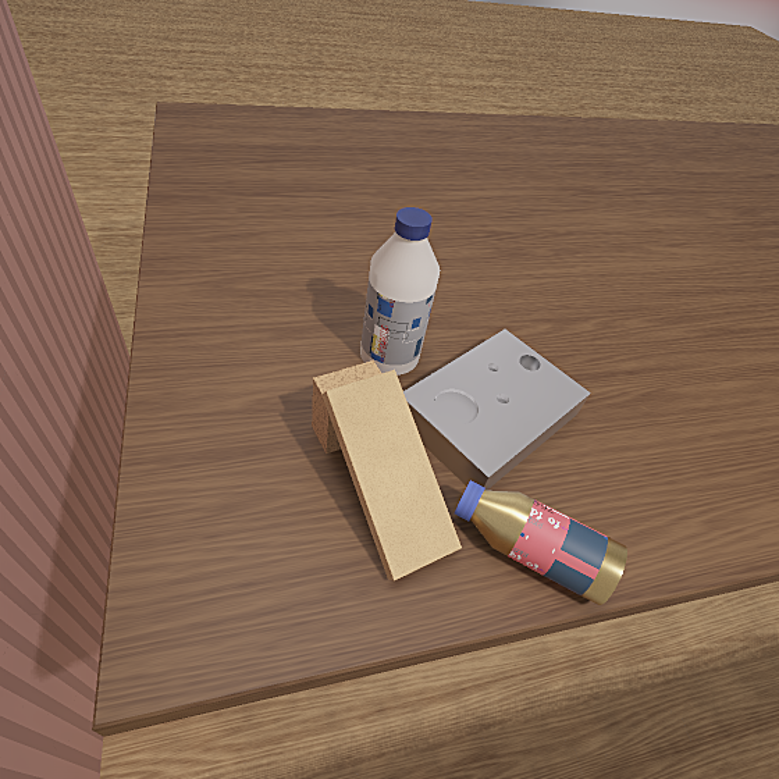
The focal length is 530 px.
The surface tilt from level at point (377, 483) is 29°.
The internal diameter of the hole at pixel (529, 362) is 22 millimetres.
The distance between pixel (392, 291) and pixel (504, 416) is 151 millimetres.
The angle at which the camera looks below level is 49°.
